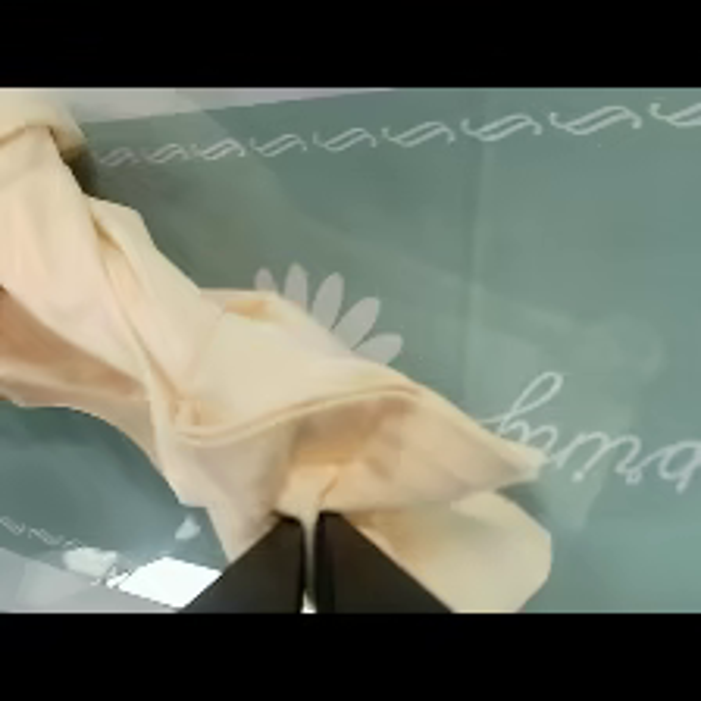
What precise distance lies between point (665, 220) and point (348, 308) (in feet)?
0.425

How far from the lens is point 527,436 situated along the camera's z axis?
28.7 centimetres

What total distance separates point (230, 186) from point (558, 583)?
0.231 m

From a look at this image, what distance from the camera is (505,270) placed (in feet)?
0.931

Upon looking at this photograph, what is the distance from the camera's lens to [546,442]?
0.929 ft

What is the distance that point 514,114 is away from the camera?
10.80 inches

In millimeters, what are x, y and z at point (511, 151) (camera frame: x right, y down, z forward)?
(80, -92, 277)

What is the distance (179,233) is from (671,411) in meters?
0.237

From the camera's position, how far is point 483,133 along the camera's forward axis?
28.1 centimetres

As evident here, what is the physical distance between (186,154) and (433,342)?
158 mm

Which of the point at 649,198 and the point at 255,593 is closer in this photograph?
the point at 255,593

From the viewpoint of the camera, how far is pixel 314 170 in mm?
322

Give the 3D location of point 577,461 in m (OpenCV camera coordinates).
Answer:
(0.105, 0.028, 0.277)

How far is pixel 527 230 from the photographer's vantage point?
278 mm

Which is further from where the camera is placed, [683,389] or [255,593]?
[683,389]

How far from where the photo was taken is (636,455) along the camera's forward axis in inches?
10.47

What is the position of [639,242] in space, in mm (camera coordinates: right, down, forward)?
(120, -53, 257)

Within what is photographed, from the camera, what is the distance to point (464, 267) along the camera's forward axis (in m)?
0.292

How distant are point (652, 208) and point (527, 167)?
4.8 cm

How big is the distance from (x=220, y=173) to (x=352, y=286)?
0.090 metres

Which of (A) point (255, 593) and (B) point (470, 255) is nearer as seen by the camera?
(A) point (255, 593)
